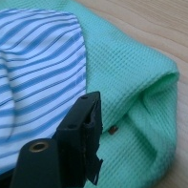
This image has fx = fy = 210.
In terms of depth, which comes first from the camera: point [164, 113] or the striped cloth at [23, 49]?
point [164, 113]
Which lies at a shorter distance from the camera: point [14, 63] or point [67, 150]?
point [67, 150]
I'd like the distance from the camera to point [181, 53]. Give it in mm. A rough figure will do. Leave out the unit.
159
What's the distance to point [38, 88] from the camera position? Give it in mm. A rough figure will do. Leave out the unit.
143
